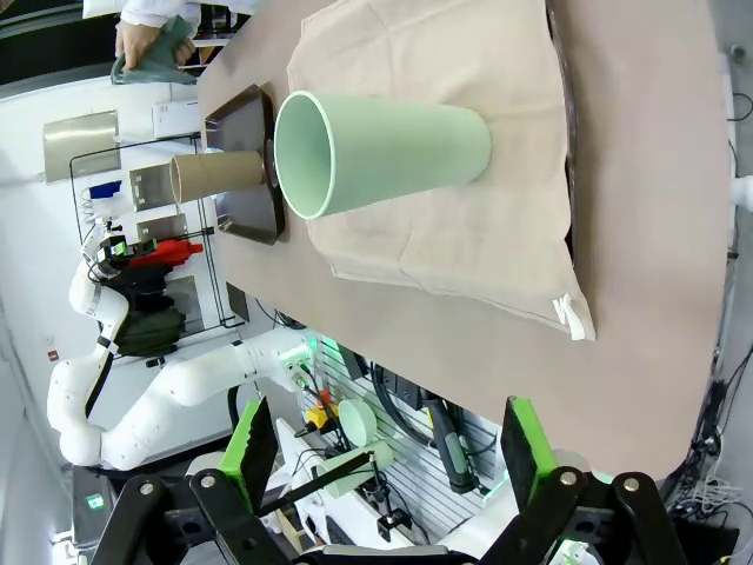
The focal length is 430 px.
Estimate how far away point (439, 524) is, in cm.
84.5
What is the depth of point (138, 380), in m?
3.86
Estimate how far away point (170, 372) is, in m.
0.94
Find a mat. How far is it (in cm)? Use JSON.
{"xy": [471, 247], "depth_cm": 37.0}
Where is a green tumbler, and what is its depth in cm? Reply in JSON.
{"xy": [377, 151], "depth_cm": 25.8}
